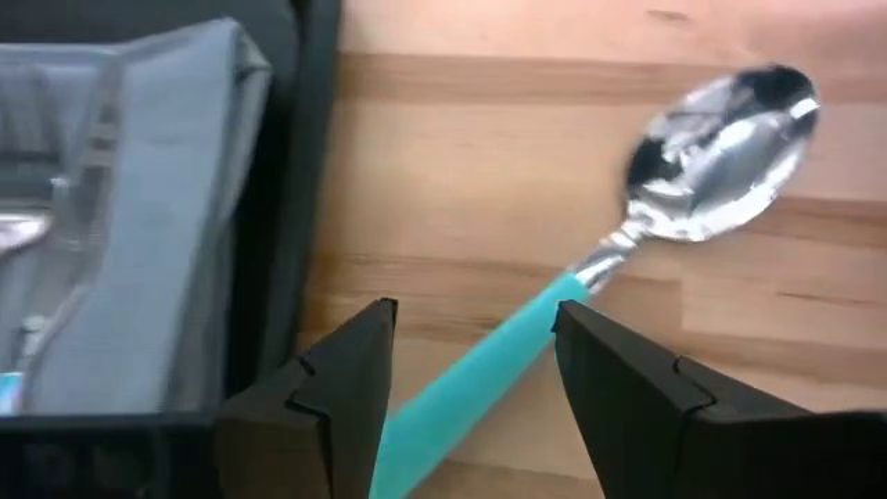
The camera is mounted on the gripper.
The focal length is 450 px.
To center the knife on the tool axis, the gripper moves 130 mm to the left and 3 mm up.
Right now, the grey napkin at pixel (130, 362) is 99 mm from the gripper tips.
The distance separating the spoon at pixel (722, 147) from the fingertips is 85 mm.
The forward distance from the fingertips along the tool axis to the knife is 38 mm.
